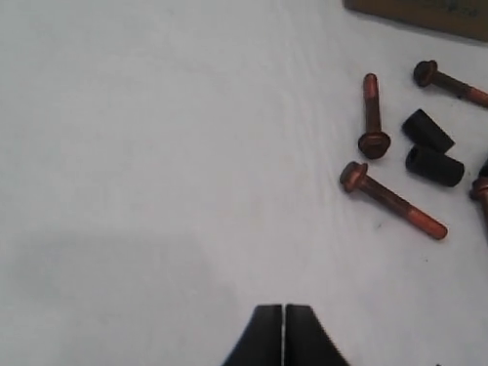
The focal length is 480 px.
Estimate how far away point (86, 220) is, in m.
0.283
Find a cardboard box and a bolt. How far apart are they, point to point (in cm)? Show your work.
Cardboard box: at (479, 19), depth ≈ 46.3 cm
Bolt: at (353, 179), depth ≈ 34.9 cm
Difference across the image ≈ 21.0 cm
Depth difference = 46.3 - 34.9 = 11.4 cm
Distance = √(difference across the image² + depth difference²) = √(21.0² + 11.4²) = 23.9 cm
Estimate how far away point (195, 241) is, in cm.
30.0
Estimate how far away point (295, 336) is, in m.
0.098
